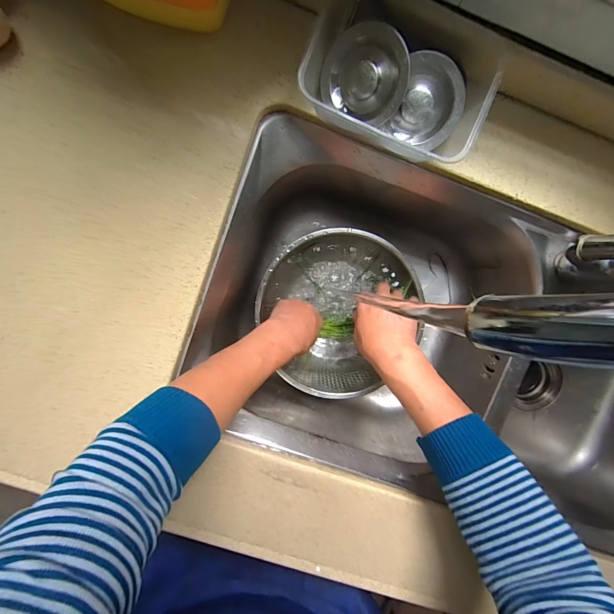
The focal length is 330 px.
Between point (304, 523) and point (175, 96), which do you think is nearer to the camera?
point (175, 96)

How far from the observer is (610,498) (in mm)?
480

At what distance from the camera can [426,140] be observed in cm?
33.1

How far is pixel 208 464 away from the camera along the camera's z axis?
0.376 m

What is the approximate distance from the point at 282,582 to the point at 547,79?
691 millimetres

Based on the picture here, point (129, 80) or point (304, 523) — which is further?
point (304, 523)

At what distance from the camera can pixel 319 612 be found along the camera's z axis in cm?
43.4

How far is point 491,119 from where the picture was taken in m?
0.346

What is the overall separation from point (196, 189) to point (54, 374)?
0.255 m

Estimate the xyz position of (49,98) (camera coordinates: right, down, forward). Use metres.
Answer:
(-0.262, -0.211, 0.331)

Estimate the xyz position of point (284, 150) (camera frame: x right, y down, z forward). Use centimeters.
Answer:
(-2.6, -17.9, 37.3)

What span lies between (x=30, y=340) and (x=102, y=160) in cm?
20.8

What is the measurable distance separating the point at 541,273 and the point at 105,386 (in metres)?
0.531

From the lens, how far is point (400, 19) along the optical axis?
293 millimetres

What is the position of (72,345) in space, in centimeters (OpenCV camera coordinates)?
(-25.8, 4.2, 35.8)

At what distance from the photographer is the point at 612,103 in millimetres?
315

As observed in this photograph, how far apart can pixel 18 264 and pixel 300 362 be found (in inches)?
14.90

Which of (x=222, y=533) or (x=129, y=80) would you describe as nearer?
(x=129, y=80)

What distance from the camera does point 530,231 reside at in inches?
15.64

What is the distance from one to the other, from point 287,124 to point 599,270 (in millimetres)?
361

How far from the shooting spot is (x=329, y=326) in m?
0.530
